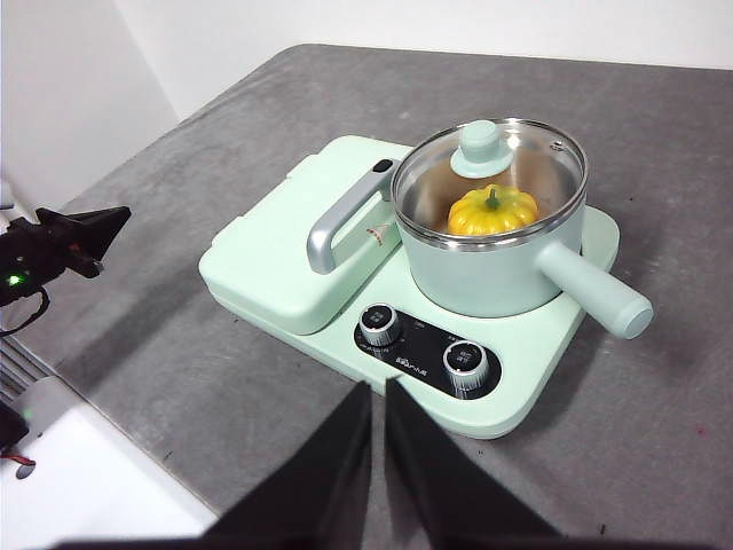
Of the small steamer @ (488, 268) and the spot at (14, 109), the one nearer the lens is the small steamer @ (488, 268).
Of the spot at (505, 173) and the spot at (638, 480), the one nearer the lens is the spot at (638, 480).
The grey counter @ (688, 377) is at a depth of 413 mm.
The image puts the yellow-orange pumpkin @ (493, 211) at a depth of 445 mm.
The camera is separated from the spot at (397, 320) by 432 mm.
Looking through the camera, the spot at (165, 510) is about 440 mm away.
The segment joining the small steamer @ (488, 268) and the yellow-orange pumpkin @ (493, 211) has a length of 77 mm.
